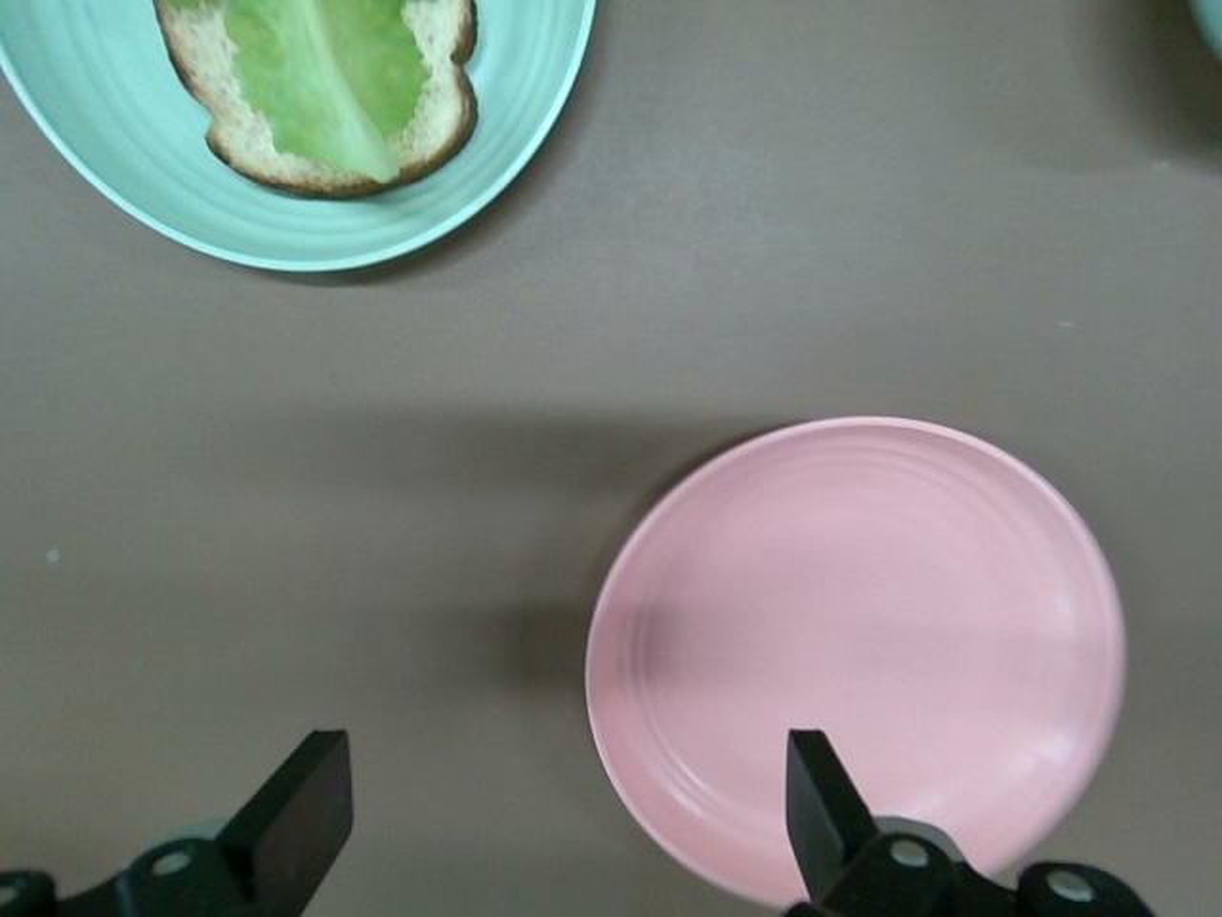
Operator: Sliding the camera sideways to get the blue plate located at (86,65) out of the shot quickest, which way should it move, left or right?
Robot: Right
Operator: Suppose a sheet of paper hides the photo's left half. Would most of the pink plate located at (871,581) be hidden?
Robot: No
